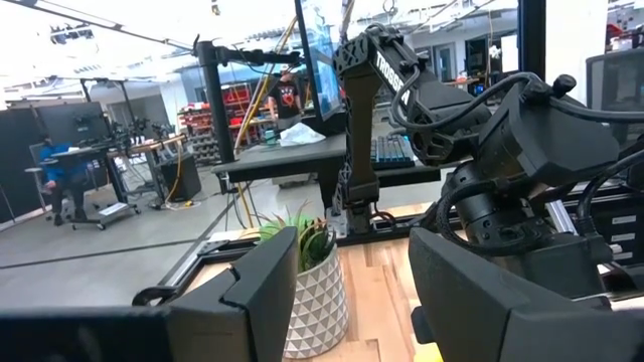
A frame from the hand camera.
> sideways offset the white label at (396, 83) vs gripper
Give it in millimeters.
71 mm right.
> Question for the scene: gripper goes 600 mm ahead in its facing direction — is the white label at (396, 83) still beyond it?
No.
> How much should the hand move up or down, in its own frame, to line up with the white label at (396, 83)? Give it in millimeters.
36 mm up.
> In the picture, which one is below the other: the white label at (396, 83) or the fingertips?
The fingertips.
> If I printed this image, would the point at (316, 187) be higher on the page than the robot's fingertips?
Yes.
